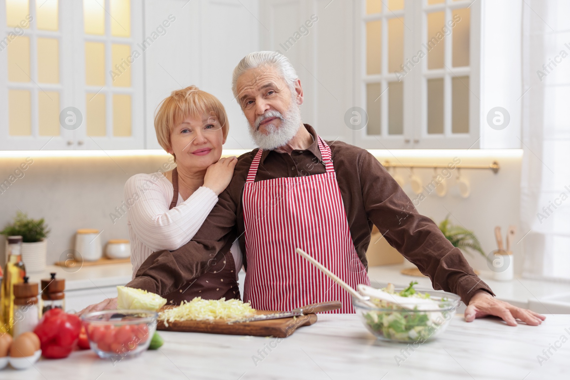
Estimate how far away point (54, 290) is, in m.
1.175
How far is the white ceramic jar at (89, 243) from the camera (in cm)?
328.5
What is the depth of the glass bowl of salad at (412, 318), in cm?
120.2
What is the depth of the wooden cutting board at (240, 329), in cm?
130.2
